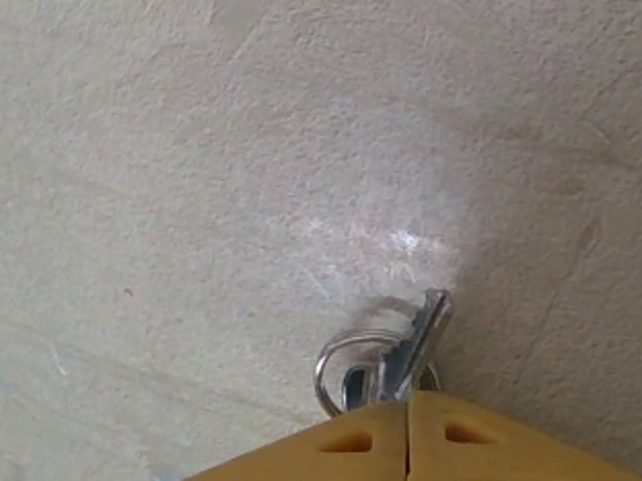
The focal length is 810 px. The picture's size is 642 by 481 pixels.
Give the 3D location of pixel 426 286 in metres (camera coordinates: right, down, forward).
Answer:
(0.013, 0.005, 0.096)

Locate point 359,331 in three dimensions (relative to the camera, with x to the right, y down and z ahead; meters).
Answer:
(0.005, 0.011, 0.104)

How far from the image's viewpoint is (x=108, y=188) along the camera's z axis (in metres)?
0.117

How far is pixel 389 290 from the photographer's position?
99 mm

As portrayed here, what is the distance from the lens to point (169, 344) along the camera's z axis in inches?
4.86

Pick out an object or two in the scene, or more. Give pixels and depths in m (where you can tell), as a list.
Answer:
- key (418,338): 0.097 m
- small ring (346,375)

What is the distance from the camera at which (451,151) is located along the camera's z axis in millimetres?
87

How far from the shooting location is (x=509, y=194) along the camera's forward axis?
0.280ft

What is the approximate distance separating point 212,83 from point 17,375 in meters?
0.073

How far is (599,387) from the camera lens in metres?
0.089

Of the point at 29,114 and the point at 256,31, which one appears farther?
the point at 29,114

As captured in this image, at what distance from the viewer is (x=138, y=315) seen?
0.125 metres

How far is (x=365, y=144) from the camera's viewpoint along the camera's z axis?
0.092 metres

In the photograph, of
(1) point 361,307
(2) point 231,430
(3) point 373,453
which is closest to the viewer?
(3) point 373,453

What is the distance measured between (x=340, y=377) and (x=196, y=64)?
0.144 ft

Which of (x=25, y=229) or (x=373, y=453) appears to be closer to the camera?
(x=373, y=453)

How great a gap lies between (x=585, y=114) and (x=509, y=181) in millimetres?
11
